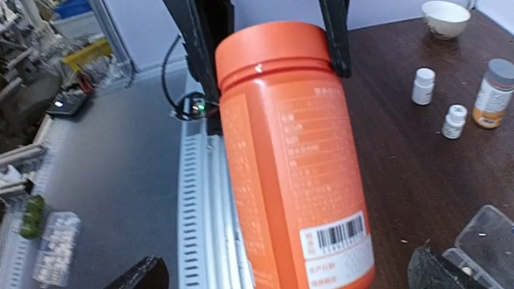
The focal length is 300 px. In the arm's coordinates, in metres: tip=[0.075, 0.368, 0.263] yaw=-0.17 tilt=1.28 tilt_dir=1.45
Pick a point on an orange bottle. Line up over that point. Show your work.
Orange bottle: at (291, 154)
Where the gripper would land: (288, 272)
Error right in the picture ≈ 0.007 m
Error up in the picture ≈ 0.030 m
Picture right, in the arm's axes = (cos(yaw), sin(yaw)) = (cos(-0.17), sin(-0.17)) = (0.986, -0.169)
Picture up, in the arm's axes = (-sin(yaw), cos(yaw)) = (0.169, 0.986)
Move = error right × picture right + error up × picture up = 0.007 × (0.986, -0.169) + 0.030 × (0.169, 0.986) = (0.012, 0.028) m
Target = tip + move = (0.075, 0.368) + (0.012, 0.028) = (0.087, 0.396) m
Distance to move = √(0.012² + 0.028²) = 0.030 m
Lined up before the move (within 0.02 m)? 0.030 ≥ 0.02, so no
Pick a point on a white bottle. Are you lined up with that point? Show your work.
White bottle: at (423, 85)
Where the gripper would land: (288, 272)
Error right in the picture ≈ 0.197 m
Error up in the picture ≈ 0.340 m
Picture right, in the arm's axes = (cos(yaw), sin(yaw)) = (cos(-0.17), sin(-0.17)) = (0.986, -0.169)
Picture up, in the arm's axes = (-sin(yaw), cos(yaw)) = (0.169, 0.986)
Move = error right × picture right + error up × picture up = 0.197 × (0.986, -0.169) + 0.340 × (0.169, 0.986) = (0.252, 0.302) m
Target = tip + move = (0.075, 0.368) + (0.252, 0.302) = (0.327, 0.670) m
Distance to move = √(0.252² + 0.302²) = 0.393 m
Lined up (within 0.02 m)? 0.393 ≥ 0.02, so no
